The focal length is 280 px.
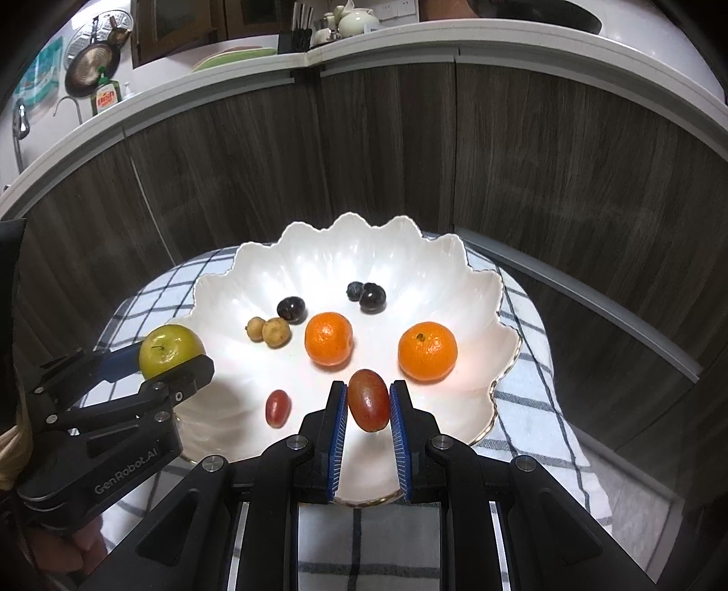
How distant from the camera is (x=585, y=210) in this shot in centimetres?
29.3

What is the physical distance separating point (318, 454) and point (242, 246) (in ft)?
0.866

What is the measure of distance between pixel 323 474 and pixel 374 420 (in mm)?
42

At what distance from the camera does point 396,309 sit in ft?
0.903

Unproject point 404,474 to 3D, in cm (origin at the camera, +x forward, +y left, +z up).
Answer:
(7.2, -1.1, -4.7)

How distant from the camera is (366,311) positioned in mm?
281

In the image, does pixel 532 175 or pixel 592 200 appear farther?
pixel 532 175

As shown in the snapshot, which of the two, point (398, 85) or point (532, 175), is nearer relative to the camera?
point (532, 175)

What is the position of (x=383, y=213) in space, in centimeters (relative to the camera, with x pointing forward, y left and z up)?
(61.7, -3.7, 22.9)

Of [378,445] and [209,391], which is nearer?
[378,445]

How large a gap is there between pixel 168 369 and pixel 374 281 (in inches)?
8.64

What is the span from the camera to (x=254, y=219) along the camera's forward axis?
0.606 meters

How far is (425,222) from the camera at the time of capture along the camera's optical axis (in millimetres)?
543

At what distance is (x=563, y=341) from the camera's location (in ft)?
1.433

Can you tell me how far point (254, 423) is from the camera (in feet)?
0.653

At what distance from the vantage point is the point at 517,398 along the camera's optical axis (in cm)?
19.7

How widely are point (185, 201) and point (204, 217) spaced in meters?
0.061
